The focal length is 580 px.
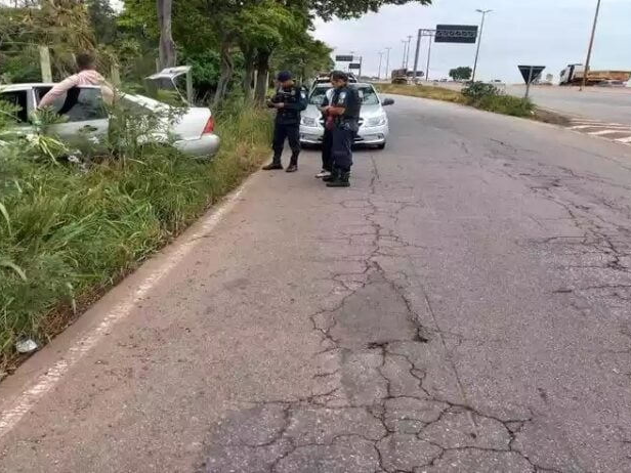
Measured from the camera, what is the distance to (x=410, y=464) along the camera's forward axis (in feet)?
8.24

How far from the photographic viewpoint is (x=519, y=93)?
42665 millimetres

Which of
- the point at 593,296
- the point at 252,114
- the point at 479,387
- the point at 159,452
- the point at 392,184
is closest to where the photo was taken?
the point at 159,452

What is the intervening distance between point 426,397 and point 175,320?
177 centimetres

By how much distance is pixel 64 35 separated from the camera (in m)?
9.62

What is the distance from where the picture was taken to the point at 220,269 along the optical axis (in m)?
4.88

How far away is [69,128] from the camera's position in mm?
6418

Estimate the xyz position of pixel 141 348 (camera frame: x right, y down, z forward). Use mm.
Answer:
(-1056, 682, 3504)

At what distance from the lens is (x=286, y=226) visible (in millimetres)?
6279

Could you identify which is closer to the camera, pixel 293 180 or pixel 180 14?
pixel 293 180

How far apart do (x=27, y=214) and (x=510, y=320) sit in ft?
11.5

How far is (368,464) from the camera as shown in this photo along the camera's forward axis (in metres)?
2.50

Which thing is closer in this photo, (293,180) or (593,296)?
(593,296)

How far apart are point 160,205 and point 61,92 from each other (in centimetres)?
185

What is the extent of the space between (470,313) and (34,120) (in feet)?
14.8

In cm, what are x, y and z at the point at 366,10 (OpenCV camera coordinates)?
(173, -774, 1996)

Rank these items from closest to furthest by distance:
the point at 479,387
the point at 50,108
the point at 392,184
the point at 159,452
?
the point at 159,452 < the point at 479,387 < the point at 50,108 < the point at 392,184

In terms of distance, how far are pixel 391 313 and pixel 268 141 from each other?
9179mm

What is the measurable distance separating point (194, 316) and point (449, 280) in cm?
206

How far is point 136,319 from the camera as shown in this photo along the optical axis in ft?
12.8

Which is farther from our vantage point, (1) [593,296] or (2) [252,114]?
(2) [252,114]

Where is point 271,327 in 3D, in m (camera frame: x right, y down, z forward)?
(-0.29, 0.60, 3.81)

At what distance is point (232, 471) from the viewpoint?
245cm
